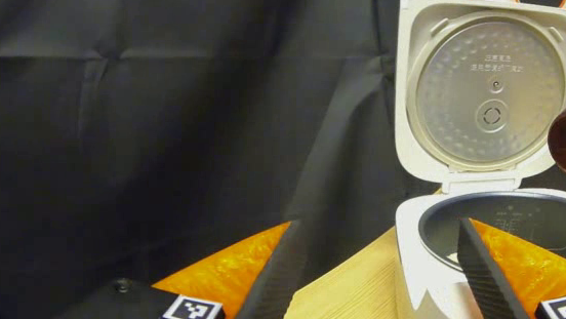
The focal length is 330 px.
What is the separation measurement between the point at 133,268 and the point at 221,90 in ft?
1.46

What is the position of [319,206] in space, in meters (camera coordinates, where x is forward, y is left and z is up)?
(0.782, -0.082, -0.129)

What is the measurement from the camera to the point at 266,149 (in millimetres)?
707

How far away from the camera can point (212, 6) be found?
1.820 feet

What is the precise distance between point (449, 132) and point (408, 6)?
0.17 metres

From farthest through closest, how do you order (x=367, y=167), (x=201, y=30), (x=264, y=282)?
(x=367, y=167) > (x=201, y=30) > (x=264, y=282)

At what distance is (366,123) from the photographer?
0.81 metres

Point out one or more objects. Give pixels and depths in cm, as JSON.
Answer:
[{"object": "dark inner pot", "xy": [533, 220], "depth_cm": 31.5}, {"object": "rice cooker", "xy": [459, 317], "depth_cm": 12.3}]

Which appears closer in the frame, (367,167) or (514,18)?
(514,18)

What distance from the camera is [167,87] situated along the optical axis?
1.795ft

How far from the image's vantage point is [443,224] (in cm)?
33.4

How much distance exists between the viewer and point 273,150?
2.352 ft

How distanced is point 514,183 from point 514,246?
316 millimetres

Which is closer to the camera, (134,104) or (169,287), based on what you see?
(169,287)

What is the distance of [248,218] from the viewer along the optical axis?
2.321ft

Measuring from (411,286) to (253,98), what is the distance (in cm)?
54.4

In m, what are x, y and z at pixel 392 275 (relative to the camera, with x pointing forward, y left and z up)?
(0.434, -0.142, -0.198)

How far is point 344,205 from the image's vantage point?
81.4cm
